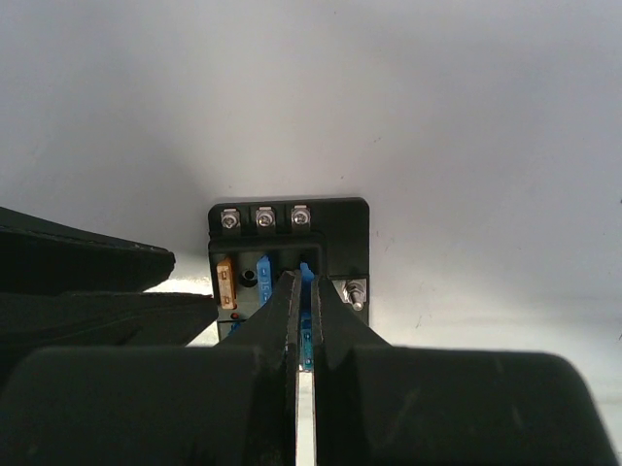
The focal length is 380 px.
Question: Is point (319,40) farther from the camera than point (584,316)? (Y/N)
Answer: N

Question: What's the distance to point (345,294) from the camera position, in mm? Tell me briefly.
Answer: Looks like 178 mm.

Question: Which has the lower depth value, point (103,266) or point (600,358)? Tell me briefly.
Answer: Point (103,266) is the nearer one.

Question: How far is point (456,163) from where the picture was taken, in mm? Tell me briefly.
Answer: Roughly 168 mm.

Question: So how far is point (319,40) from point (456,163), in mm? Tell me briefly.
Answer: That's roughly 78 mm.

Question: i need the depth for point (583,301)
Answer in mm. Tell me briefly.
Answer: Around 190 mm.

Question: Straight-line distance, point (103,266) to point (345,294), in mm? Tell me briefly.
Answer: Somewhere around 101 mm.

